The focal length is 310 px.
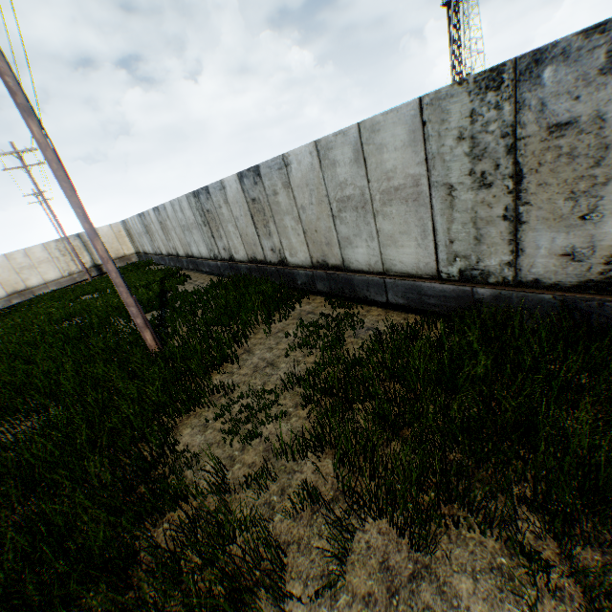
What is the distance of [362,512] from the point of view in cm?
315

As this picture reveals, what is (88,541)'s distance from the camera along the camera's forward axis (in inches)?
131

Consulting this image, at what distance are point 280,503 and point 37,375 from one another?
778 cm

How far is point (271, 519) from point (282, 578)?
0.61 meters

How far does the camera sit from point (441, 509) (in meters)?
2.86

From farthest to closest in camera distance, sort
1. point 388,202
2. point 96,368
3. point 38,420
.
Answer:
point 96,368
point 38,420
point 388,202

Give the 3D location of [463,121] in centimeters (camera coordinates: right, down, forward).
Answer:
(219, -257, 427)

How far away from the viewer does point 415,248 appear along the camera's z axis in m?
5.74

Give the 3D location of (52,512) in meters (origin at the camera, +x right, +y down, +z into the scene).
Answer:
(-3.27, 2.66, 3.95)

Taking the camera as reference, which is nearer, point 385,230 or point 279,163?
point 385,230

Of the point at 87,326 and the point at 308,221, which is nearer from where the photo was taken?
the point at 308,221

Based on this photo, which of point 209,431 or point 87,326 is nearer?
point 209,431

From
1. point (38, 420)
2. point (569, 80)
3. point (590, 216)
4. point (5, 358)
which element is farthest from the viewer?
point (5, 358)

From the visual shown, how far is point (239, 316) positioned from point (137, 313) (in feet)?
7.97

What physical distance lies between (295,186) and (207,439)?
584cm

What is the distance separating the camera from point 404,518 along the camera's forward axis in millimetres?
2852

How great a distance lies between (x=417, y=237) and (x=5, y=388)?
10473 mm

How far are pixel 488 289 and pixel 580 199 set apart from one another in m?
1.69

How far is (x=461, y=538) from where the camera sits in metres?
2.72

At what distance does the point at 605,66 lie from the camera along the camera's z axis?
3119mm

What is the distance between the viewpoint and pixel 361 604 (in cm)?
250

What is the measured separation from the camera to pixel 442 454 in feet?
11.0

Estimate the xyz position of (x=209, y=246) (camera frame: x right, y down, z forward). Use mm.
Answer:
(-4257, -2647, 13555)
